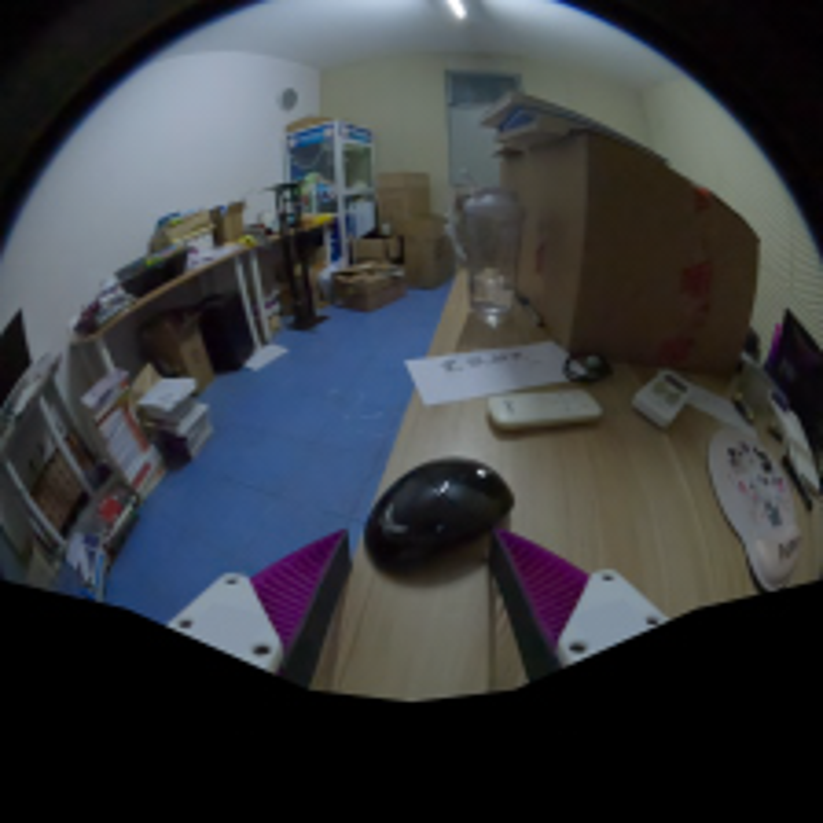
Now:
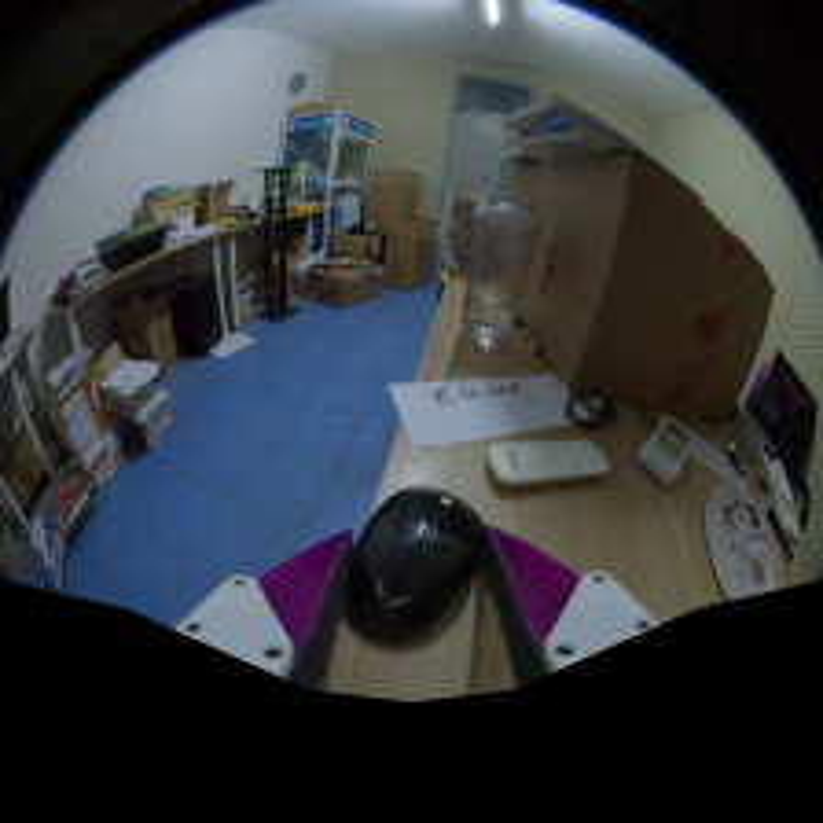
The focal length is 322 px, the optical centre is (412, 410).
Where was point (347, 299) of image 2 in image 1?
[372, 302]
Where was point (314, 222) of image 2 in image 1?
[330, 232]
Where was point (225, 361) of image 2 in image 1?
[260, 372]
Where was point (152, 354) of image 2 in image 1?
[187, 371]
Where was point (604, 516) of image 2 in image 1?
[598, 453]
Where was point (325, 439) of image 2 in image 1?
[362, 435]
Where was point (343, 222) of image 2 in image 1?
[359, 228]
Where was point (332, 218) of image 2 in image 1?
[348, 226]
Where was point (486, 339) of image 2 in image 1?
[493, 318]
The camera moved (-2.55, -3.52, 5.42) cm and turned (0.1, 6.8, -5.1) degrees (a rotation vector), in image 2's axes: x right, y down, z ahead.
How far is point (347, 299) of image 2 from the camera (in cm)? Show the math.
In image 1: (372, 302)
Lens distortion: small
With the camera's turn undone = (372, 302) rotated by (-0.1, -6.8, 5.1) degrees = (343, 296)
Shift in x = 343 - 347 = -4 px, too small to triangulate
Depth ≈ 242.3 cm
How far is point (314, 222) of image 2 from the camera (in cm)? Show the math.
In image 1: (330, 232)
Lens distortion: too large to triangulate
Depth ≈ 257.1 cm
